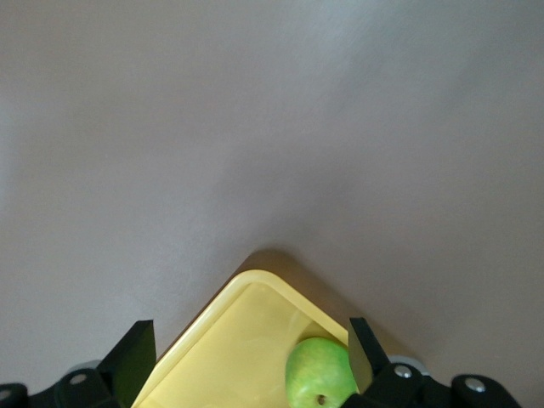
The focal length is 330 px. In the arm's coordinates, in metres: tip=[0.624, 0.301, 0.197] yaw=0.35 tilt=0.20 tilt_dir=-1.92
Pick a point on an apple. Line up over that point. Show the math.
Apple: at (319, 373)
Spot straight below the gripper: (285, 212)
Error right in the image: about 0.038 m
Error up in the image: about -0.150 m
Image right, in the arm's axes = (cos(yaw), sin(yaw)) = (cos(0.35), sin(0.35)) = (0.939, 0.343)
Image up, in the arm's axes = (-sin(yaw), cos(yaw)) = (-0.343, 0.939)
Move = error right * image right + error up * image up = 0.038 * (0.939, 0.343) + (-0.150) * (-0.343, 0.939) = (0.087, -0.128) m
New position = tip + move = (0.624, 0.301) + (0.087, -0.128) = (0.711, 0.173) m
Distance to move = sqrt(0.087^2 + (-0.128)^2) = 0.155 m
Already lined up (within 0.02 m)? 0.155 >= 0.02, so no
